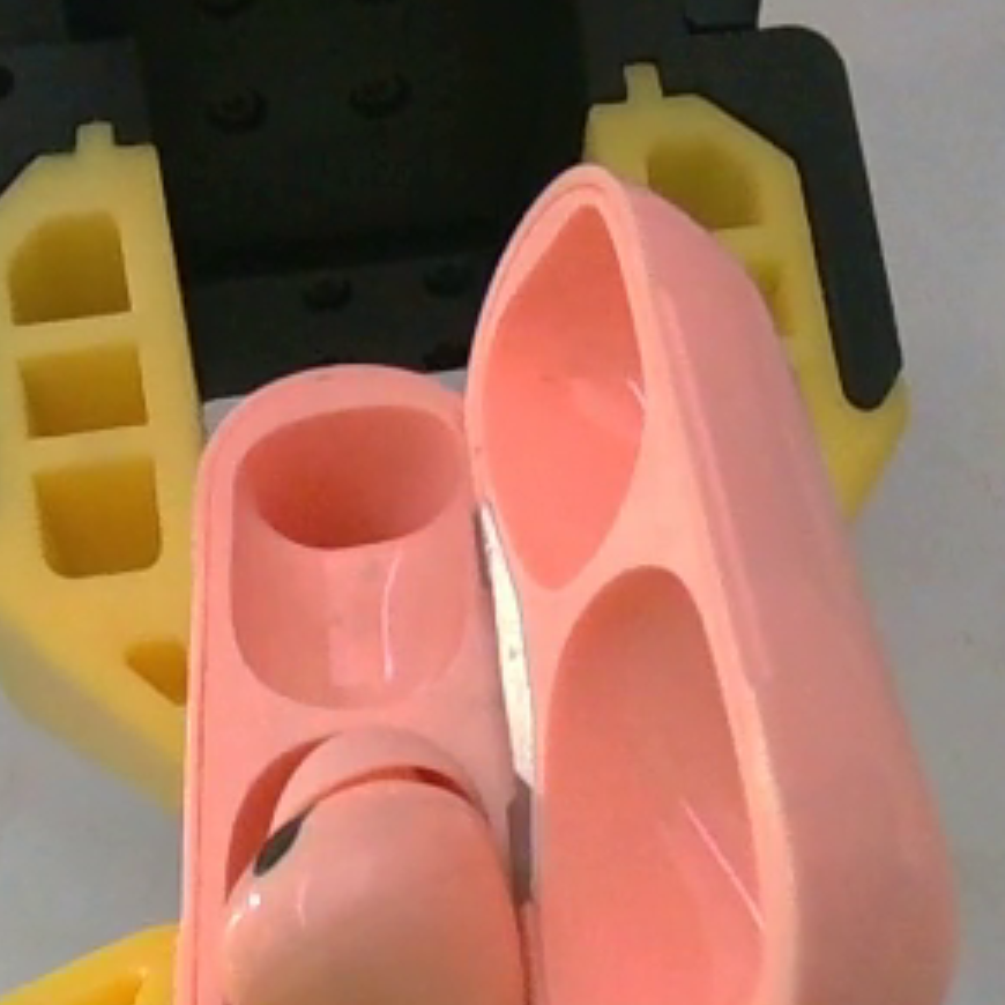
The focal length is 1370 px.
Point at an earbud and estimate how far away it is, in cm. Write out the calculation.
Location: (372, 947)
Edges: (223, 958), (521, 958)
Apparent size = 521 − 223 = 298 px
Actual size ≈ 1.5 cm
Distance = focal length × actual size / apparent size = 1370 × 1.5 / 298 = 6.9 cm
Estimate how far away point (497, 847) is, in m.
0.07
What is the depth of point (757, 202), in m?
0.13
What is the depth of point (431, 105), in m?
0.15
